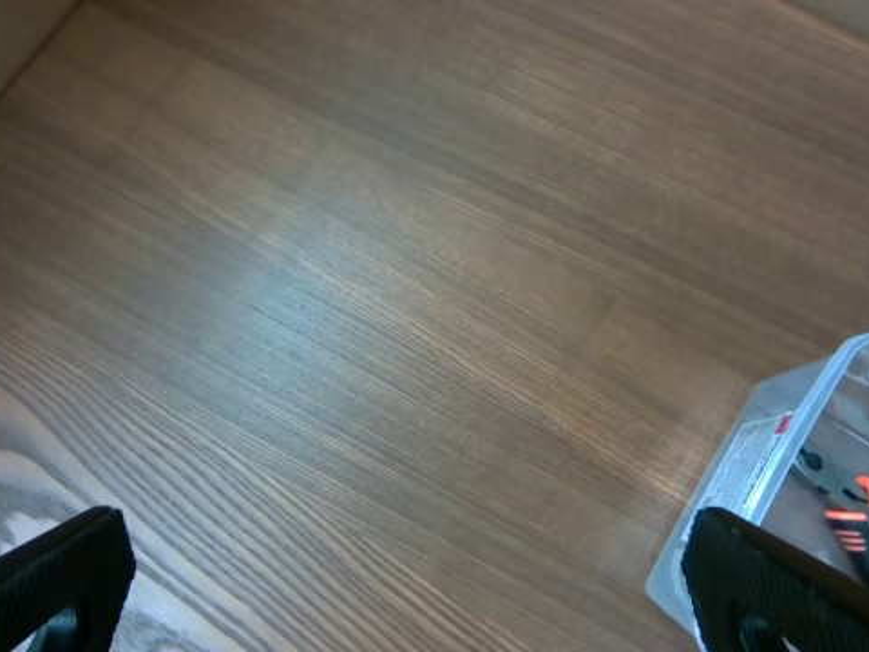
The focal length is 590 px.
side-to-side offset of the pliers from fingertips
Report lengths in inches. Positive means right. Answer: 11.0
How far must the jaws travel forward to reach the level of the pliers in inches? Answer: 8.2
